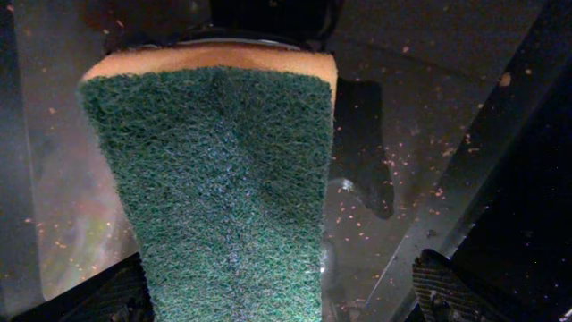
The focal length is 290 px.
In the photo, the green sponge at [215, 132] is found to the left of the gripper.
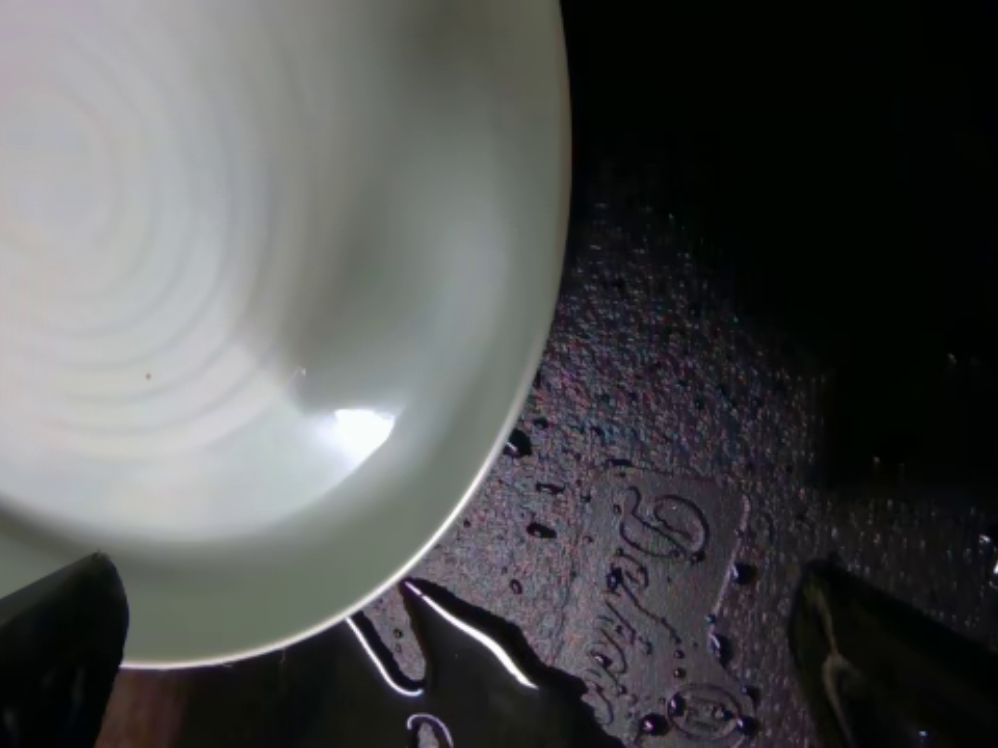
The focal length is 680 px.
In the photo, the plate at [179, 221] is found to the left of the gripper.
